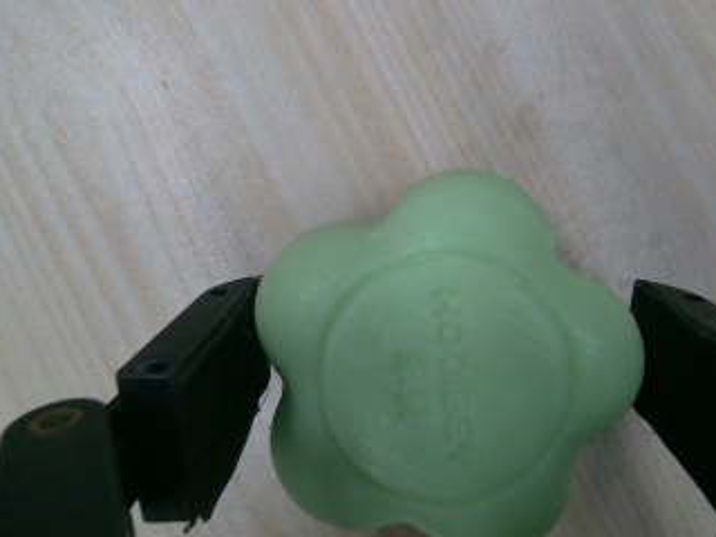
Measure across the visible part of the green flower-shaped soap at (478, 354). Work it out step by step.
Physical size ≈ 5.1 cm
Edges: (269, 354), (641, 354)
Apparent size = 641 − 269 = 372 px
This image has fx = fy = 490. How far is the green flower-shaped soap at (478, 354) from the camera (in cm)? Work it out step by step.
Distance from the camera = focal length × physical size ÷ apparent size = 490 × 5.1 ÷ 372 = 6.7 cm
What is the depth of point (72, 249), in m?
0.111
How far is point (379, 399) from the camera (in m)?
0.075
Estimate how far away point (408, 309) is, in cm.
7.4
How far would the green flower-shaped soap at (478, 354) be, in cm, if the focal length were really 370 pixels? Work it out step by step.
Distance from the camera = focal length × physical size ÷ apparent size = 370 × 5.1 ÷ 372 = 5.1 cm
